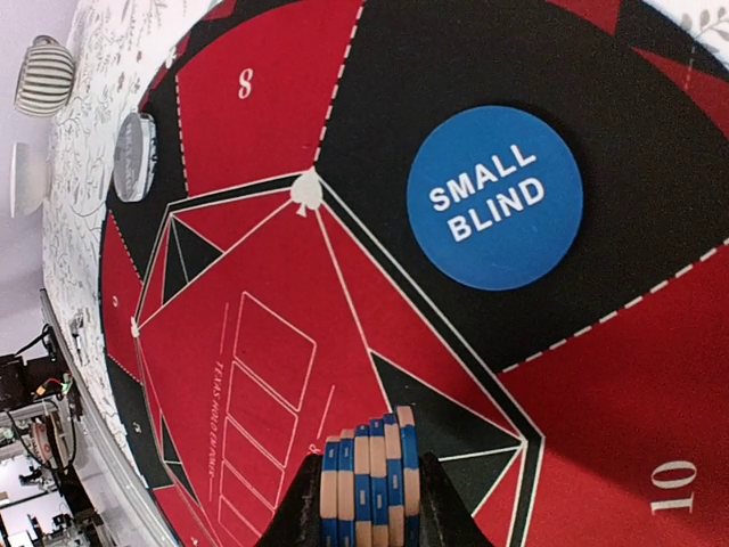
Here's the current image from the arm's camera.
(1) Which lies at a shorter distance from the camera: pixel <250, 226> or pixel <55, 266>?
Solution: pixel <250, 226>
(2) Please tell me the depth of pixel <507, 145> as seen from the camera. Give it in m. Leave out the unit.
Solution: 0.092
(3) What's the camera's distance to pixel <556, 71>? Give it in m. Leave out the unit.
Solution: 0.083
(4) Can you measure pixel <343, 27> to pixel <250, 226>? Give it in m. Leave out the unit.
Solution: 0.087
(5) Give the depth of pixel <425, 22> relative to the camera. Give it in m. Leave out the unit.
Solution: 0.102
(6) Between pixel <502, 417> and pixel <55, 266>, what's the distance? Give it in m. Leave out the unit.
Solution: 0.629
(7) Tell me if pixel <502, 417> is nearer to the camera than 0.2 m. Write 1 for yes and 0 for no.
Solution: 1
